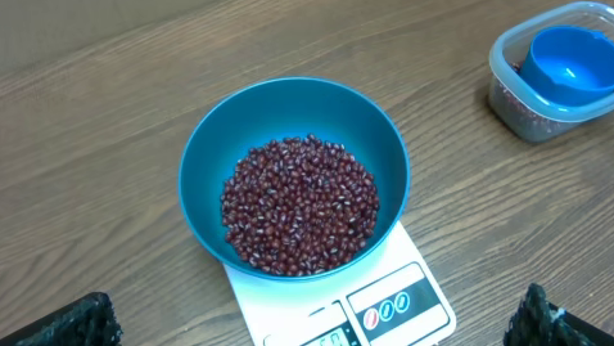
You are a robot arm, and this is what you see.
The vector from point column 546, row 9 to the bowl near column 293, row 111 has a length of 40 centimetres.
Looking through the camera, the bowl near column 293, row 111 is about 37 centimetres away.
As the crow flies, point column 221, row 152 to the scale near column 397, row 322 is 20 centimetres.
The estimated depth of point column 86, row 173 from the camera is 43 centimetres.
Comparing point column 546, row 9 and the scale near column 397, row 322, the more distant object is point column 546, row 9.
